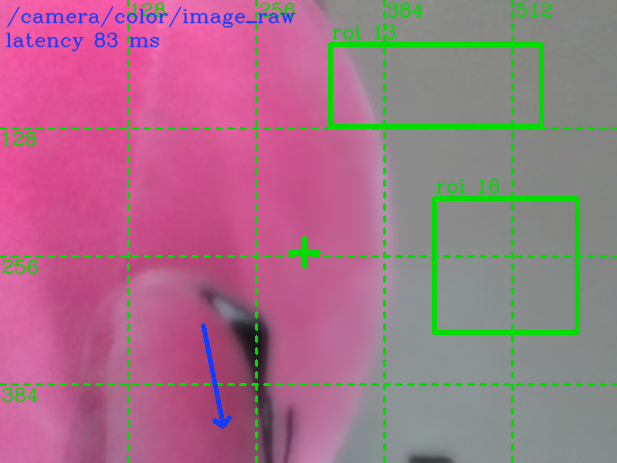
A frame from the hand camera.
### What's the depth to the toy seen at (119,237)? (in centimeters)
roughly 16.2 centimetres

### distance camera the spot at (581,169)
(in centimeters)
roughly 30.0 centimetres

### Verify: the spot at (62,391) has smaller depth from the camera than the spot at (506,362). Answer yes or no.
yes

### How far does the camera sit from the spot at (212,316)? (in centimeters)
roughly 15.3 centimetres

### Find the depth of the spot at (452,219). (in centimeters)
roughly 30.3 centimetres

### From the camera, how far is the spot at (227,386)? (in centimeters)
roughly 14.8 centimetres

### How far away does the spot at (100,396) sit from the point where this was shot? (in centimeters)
roughly 14.3 centimetres

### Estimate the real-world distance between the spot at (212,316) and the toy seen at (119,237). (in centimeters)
roughly 2.4 centimetres

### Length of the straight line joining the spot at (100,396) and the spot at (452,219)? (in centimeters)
roughly 18.2 centimetres

